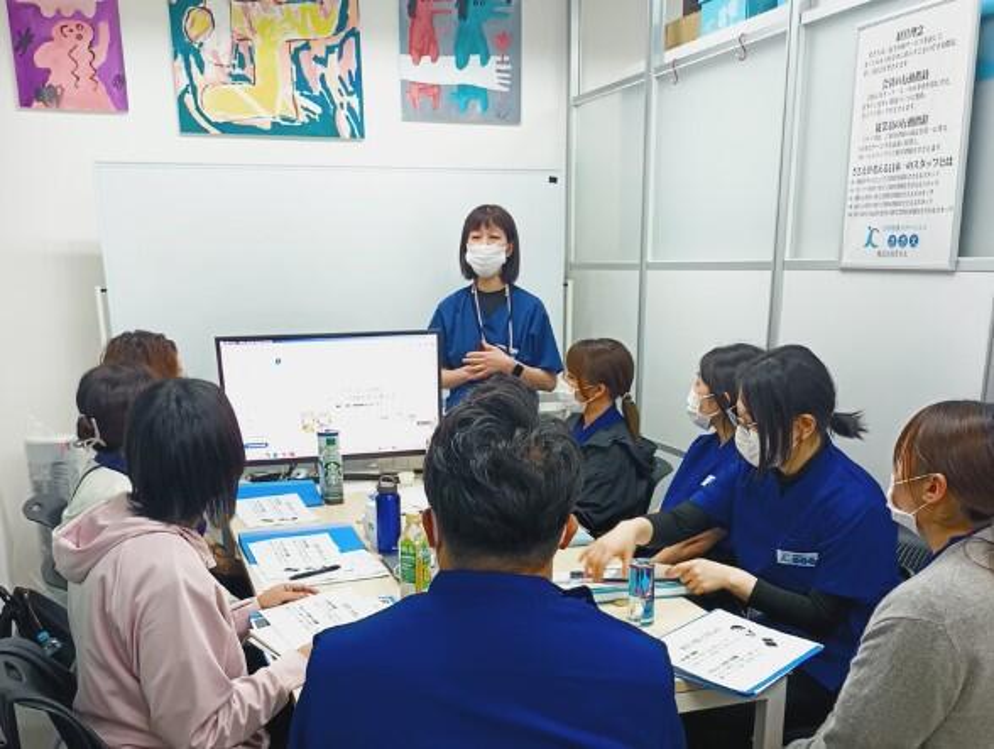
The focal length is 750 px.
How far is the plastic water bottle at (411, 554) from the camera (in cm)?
154.6
